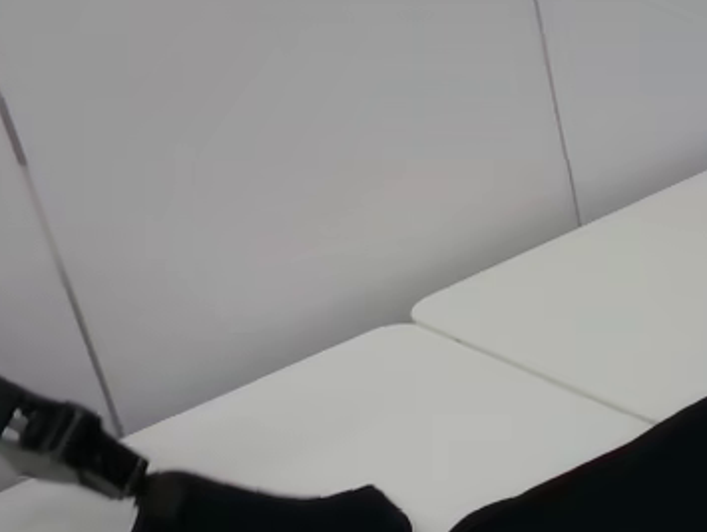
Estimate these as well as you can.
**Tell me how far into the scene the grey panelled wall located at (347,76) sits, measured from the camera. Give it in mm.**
830

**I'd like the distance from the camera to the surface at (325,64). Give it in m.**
0.82

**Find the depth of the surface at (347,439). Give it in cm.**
68

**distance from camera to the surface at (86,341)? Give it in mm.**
793

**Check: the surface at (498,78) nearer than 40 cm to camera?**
no

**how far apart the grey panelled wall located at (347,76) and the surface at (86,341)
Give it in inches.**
10

